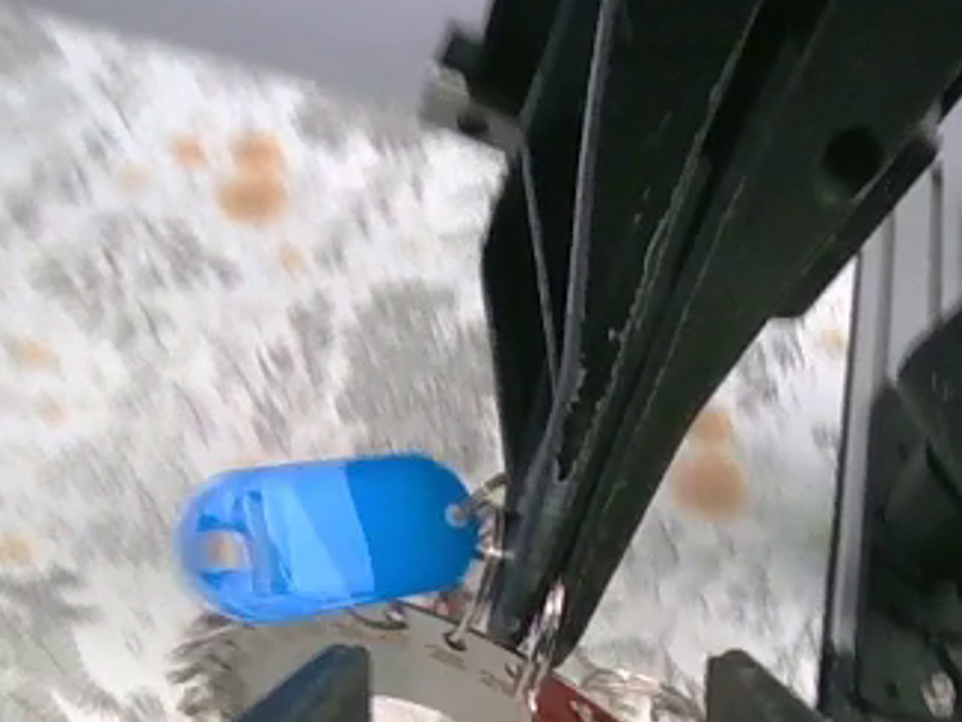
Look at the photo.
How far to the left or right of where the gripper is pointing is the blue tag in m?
left: 0.035 m
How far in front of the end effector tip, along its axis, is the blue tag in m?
roughly 0.023 m
